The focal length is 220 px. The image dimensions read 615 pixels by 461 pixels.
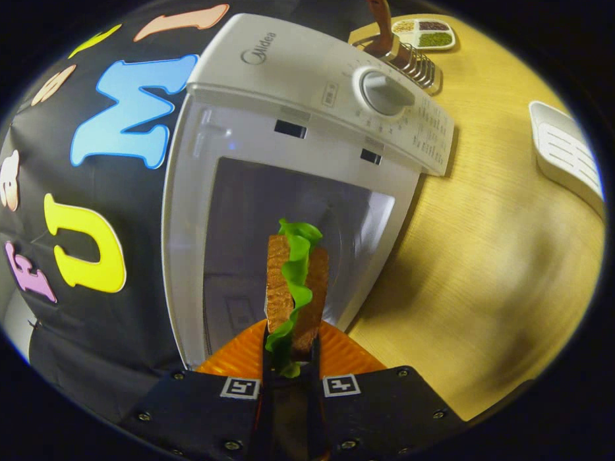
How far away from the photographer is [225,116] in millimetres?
101

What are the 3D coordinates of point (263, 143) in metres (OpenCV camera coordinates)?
(-0.027, -0.063, 0.123)

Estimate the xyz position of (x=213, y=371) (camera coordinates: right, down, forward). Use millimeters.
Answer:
(-40, 73, 68)

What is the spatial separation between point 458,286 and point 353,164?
0.173m

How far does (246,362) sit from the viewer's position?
8.0 centimetres

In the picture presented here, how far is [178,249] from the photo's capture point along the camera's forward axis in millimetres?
121

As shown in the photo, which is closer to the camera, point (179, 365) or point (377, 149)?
point (377, 149)

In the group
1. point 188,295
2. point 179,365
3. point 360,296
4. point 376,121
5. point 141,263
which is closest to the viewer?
point 376,121

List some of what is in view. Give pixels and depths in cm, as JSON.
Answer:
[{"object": "open microwave oven", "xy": [285, 156], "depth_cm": 13.5}, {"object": "sandwich", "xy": [294, 287], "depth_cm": 10.8}]

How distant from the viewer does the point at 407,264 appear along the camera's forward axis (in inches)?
9.20

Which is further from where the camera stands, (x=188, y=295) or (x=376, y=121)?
(x=188, y=295)

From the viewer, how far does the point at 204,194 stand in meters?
0.119

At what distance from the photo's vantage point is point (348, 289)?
25.0cm

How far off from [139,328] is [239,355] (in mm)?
634

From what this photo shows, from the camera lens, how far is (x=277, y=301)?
11.2cm

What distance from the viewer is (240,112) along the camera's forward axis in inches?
4.07

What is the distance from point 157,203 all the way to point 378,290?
48.9 centimetres

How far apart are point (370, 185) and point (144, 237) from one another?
506mm
